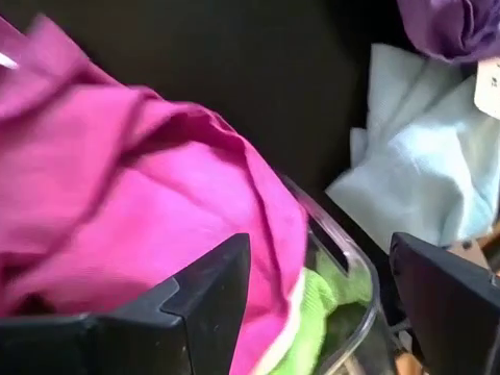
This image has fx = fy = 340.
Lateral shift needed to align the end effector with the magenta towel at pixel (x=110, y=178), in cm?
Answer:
Roughly 10.3 centimetres left for the magenta towel at pixel (x=110, y=178).
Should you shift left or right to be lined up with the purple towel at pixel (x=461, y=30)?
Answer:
I'm going with right.
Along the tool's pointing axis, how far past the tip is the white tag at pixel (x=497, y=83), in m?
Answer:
The white tag at pixel (x=497, y=83): 0.137 metres.
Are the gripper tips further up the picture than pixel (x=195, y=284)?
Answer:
Yes.
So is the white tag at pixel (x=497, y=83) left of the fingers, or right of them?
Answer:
right
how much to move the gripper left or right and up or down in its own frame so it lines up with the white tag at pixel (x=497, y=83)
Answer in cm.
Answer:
The in-plane displacement from the gripper axis to the white tag at pixel (x=497, y=83) amounts to 12.5 centimetres right and 4.2 centimetres up.
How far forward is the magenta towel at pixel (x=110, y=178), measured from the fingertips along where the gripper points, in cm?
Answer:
Still 6.5 centimetres.
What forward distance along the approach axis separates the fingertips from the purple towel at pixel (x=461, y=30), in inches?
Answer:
Still 5.2 inches.
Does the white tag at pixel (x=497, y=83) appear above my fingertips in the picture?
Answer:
Yes.
